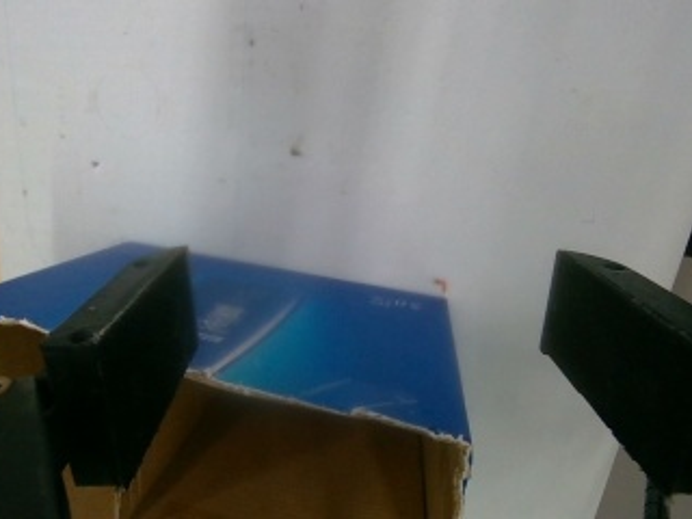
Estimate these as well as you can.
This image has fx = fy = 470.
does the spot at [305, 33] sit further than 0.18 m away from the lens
yep
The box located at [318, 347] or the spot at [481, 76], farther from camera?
From the camera's viewpoint, the farther of the box located at [318, 347] and the spot at [481, 76] is the spot at [481, 76].
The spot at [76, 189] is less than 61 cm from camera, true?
yep
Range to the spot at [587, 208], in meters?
The distance from the camera to the spot at [587, 208] is 0.306 m.
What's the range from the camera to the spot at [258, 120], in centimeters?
The spot at [258, 120] is at a depth of 31.8 cm.
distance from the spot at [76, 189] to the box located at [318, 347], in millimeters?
The segment joining the spot at [76, 189] and the box located at [318, 347] has a length of 247 mm.
